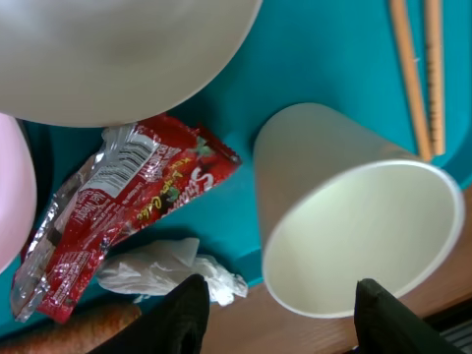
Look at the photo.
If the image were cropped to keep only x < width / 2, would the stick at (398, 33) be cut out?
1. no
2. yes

2. yes

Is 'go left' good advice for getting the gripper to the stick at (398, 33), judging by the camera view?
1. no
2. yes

1. no

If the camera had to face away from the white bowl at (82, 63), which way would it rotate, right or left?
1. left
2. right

2. right

